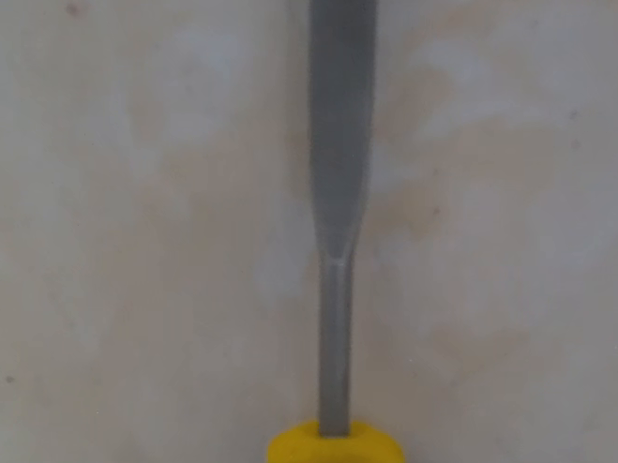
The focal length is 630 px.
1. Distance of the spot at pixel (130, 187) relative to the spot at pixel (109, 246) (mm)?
8 millimetres
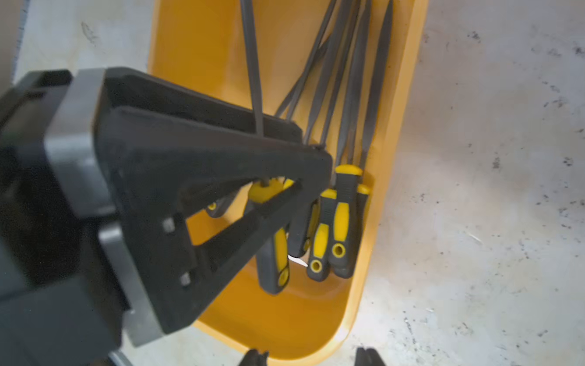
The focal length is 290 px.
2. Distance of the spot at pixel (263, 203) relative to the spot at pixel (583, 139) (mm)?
175 millimetres
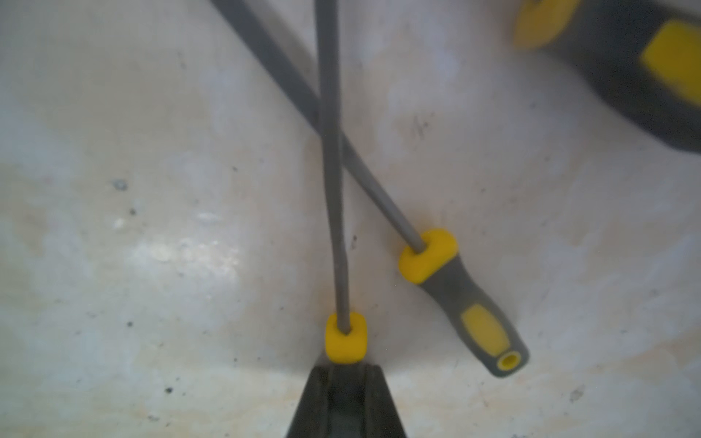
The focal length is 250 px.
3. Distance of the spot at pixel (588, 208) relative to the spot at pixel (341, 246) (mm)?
76 millimetres
